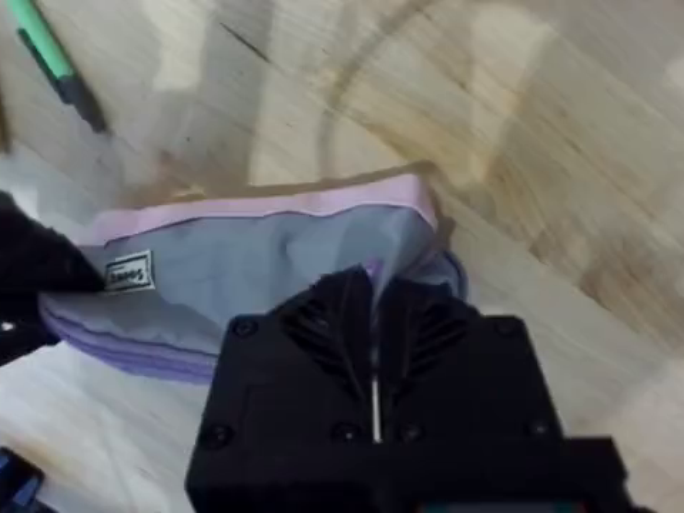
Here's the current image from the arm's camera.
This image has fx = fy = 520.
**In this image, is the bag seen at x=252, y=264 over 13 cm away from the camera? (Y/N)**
Y

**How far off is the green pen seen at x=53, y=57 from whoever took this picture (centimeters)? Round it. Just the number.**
29

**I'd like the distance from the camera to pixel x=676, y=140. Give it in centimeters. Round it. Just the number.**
24

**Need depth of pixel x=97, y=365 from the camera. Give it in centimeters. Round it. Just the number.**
40

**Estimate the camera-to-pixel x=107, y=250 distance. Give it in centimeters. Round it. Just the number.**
29

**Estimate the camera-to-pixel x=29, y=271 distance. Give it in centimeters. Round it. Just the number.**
24

